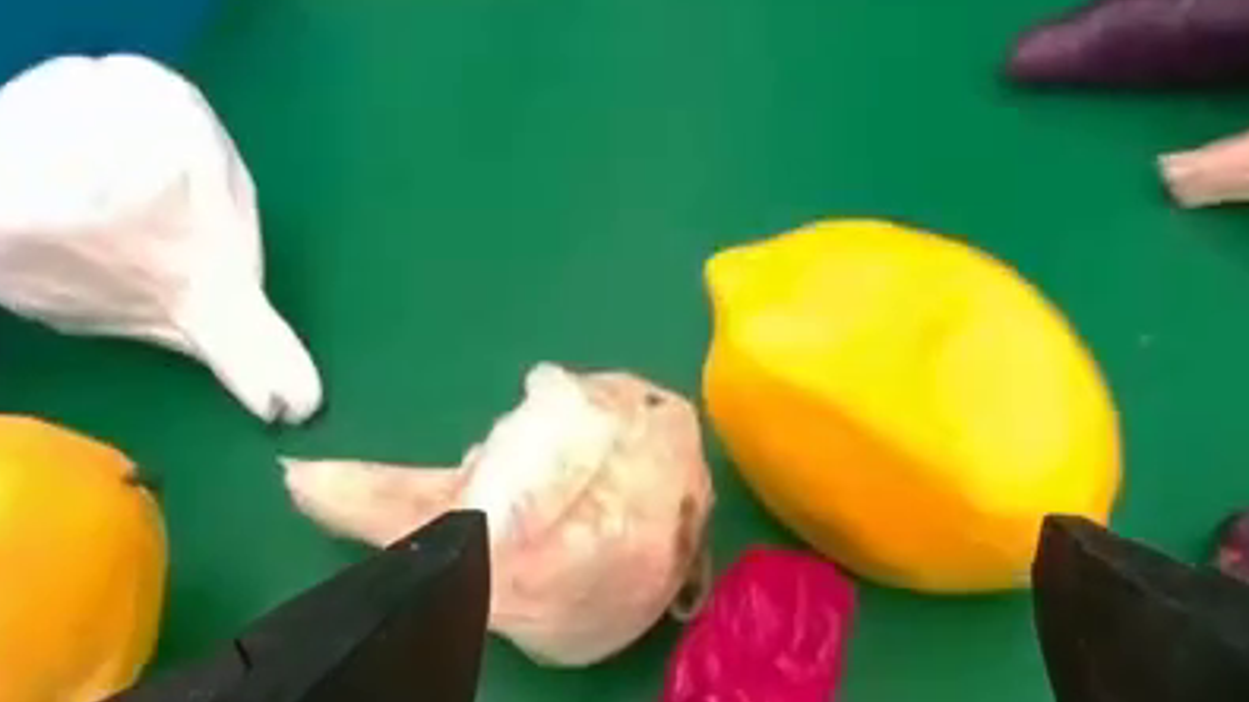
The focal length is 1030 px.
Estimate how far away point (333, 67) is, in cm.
25.8
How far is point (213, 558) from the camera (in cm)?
17.8
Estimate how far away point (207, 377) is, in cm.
20.1
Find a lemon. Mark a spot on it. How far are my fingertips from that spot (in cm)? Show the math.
Where the fingertips would meet: pixel (768, 561), depth ≈ 11.0 cm
Lemon: pixel (912, 403), depth ≈ 14.2 cm
Forward = object depth − fingertip depth = 14.2 − 11.0 = 3.2 cm
Right of the fingertips ≈ 2.3 cm
Down from the fingertips ≈ -1.6 cm
Distance = √(forward² + right² + down²) = √(3.2² + 2.3² + (-1.6)²) = 4.3 cm
